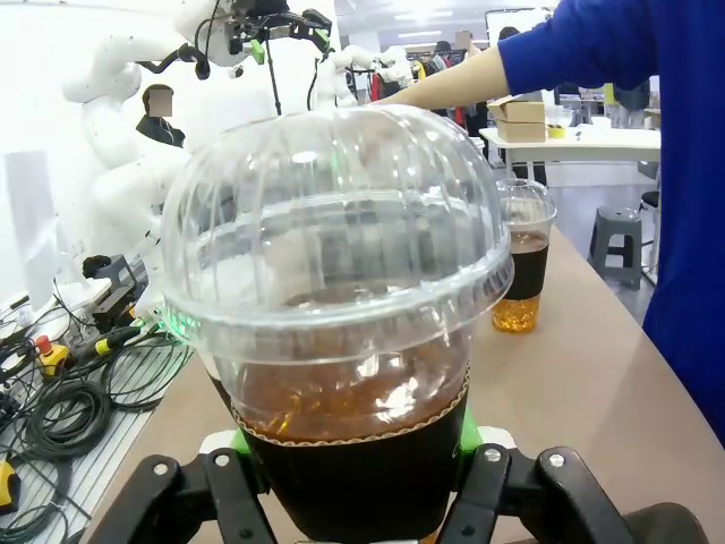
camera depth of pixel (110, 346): 75.0cm
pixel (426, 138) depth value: 9.0cm
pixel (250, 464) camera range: 11.0cm
